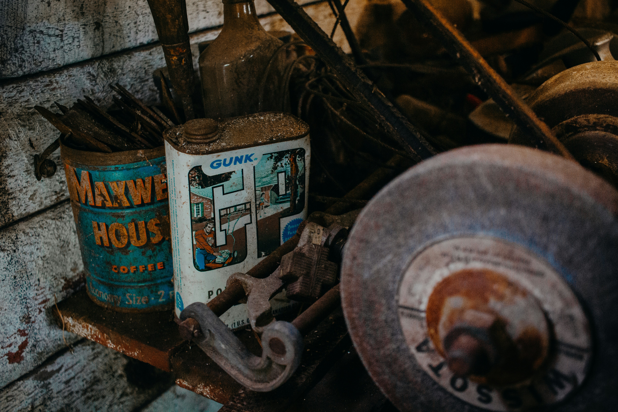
Q: How far away does the metal tool handle sit from the point where this was shot?
A: 55.3 centimetres
Q: For this image, determine the depth of the rusty metal rod at (254, 272).
A: 63.4 centimetres
Q: Which one is more in the foreground, the spot at pixel (269, 128) or the spot at pixel (573, 348)?
A: The spot at pixel (573, 348)
Q: Is the spot at pixel (7, 190) less than 160 centimetres from the camera? Return a boolean.
A: True
Q: Could you estimate how far the spot at pixel (110, 72) is from the camera?
A: 80.3 centimetres
